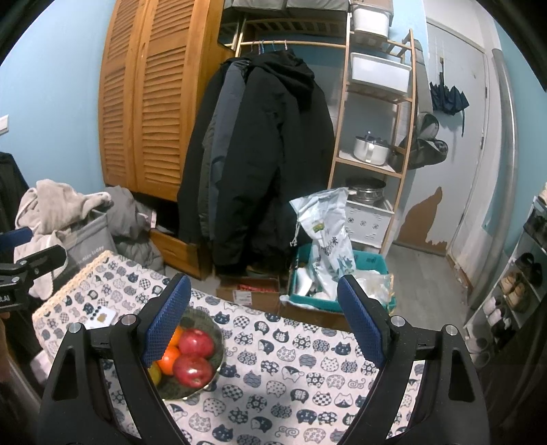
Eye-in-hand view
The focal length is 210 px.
Which one is more in the foreground, the spot at pixel [173, 147] or the spot at pixel [194, 304]? -> spot at pixel [194, 304]
Where along the depth axis is the spot at pixel [187, 119], counting from the camera (inches)? No need to be exact. -> 27
Tell me how far into the scene the spot at pixel [261, 391] sits, measured from the camera. (in inches) No need to be exact. -> 12
How far does the camera sit from the spot at pixel [114, 224] (inches)? No need to be exact. -> 31
Is the spot at pixel [98, 160] in excess of 77 inches from the lens? -> Nope
Any idea how far the spot at pixel [194, 304] is from the spot at pixel [114, 224] (inches)? No need to be exact. -> 24
Need depth of the spot at pixel [414, 339] from the camera. (in inches) No need to be exact. -> 2
